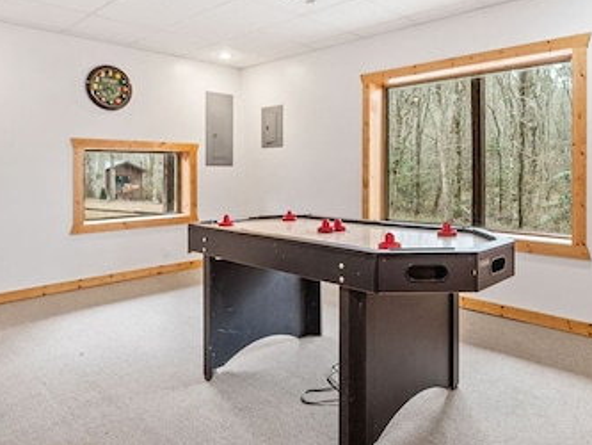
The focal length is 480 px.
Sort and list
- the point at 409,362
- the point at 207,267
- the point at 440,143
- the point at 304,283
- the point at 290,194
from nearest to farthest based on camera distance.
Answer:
the point at 409,362
the point at 207,267
the point at 304,283
the point at 440,143
the point at 290,194

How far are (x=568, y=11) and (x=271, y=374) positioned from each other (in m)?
3.33

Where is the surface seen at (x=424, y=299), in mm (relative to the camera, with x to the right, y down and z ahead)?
(655, 385, 2411)

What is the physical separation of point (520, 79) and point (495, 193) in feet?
3.38

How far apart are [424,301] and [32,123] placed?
412 centimetres

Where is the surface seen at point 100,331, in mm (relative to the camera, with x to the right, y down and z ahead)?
(-1442, 807, 3781)

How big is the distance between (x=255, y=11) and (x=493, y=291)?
3.12 metres

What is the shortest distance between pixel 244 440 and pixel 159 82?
14.4ft

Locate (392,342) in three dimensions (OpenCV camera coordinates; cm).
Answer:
(45, 55, 223)

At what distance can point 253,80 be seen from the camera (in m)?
6.16

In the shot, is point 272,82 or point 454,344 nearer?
point 454,344

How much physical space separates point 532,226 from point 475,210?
0.50 m

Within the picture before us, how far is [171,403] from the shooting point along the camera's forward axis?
263 cm

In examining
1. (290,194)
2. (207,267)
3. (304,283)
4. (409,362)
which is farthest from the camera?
(290,194)

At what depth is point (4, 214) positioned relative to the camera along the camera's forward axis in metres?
4.63

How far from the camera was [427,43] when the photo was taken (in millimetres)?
4306

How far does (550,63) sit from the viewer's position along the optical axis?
364 cm

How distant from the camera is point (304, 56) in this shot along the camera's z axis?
545 cm

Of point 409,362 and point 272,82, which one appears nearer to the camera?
point 409,362

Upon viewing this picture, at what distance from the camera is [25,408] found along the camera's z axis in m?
2.61

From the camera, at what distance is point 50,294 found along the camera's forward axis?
4.87 metres

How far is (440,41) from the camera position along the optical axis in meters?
4.21

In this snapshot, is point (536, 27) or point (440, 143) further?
point (440, 143)
